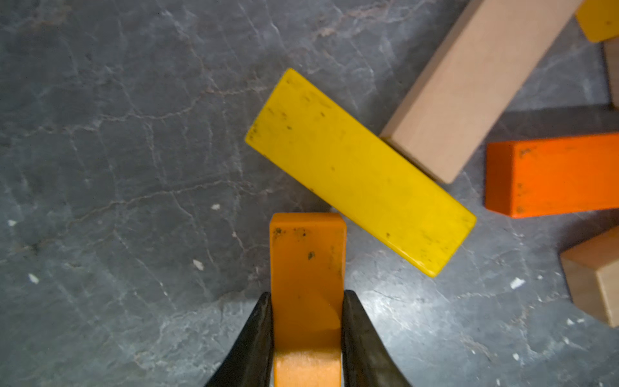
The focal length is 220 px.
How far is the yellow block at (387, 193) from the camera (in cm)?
8.2
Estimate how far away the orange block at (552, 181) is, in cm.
8.2
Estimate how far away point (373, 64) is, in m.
0.089
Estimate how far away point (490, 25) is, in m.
0.076
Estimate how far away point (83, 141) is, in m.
0.089
